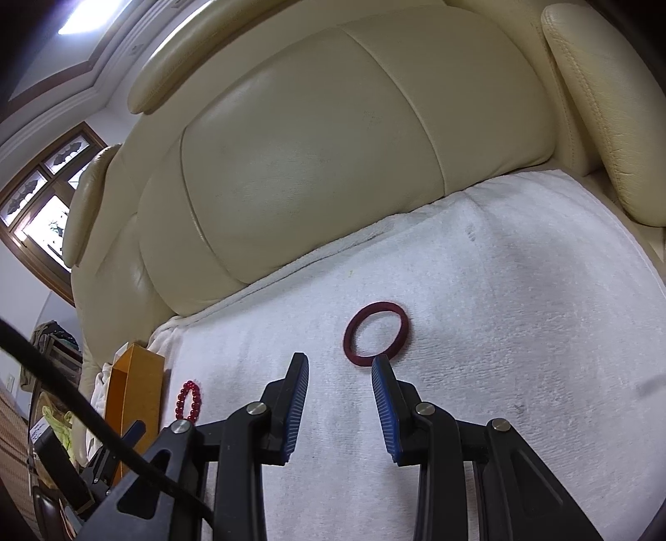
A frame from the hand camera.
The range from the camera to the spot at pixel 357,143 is 217 mm.
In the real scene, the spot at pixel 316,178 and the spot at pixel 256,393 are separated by 215 mm, point to point.
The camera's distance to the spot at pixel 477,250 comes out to 180 mm.
